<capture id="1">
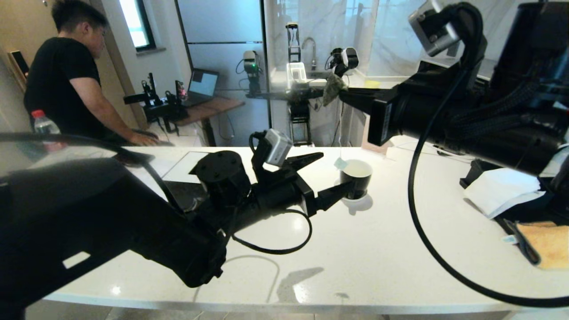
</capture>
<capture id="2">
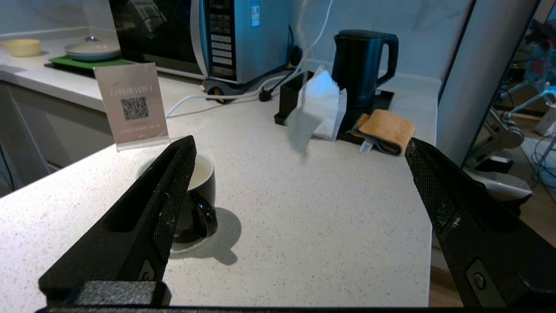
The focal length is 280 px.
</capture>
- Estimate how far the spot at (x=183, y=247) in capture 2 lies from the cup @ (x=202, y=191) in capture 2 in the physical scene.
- 3.4 in
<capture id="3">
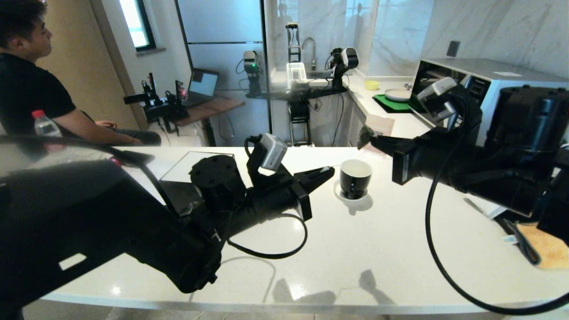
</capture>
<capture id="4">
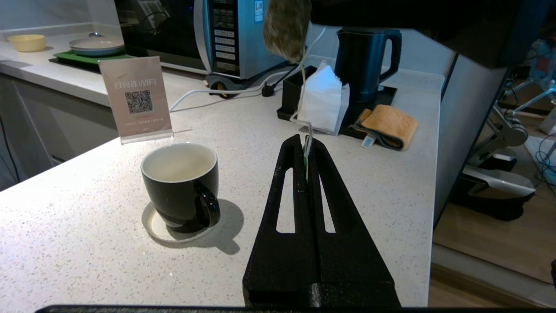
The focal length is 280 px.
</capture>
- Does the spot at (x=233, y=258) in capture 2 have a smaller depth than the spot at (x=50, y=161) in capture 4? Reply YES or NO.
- YES
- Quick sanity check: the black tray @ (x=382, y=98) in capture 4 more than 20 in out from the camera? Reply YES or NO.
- YES
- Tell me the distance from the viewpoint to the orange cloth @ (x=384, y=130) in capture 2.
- 23.6 in
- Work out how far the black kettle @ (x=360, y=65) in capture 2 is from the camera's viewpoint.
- 28.1 in
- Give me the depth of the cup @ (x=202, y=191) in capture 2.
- 13.0 in
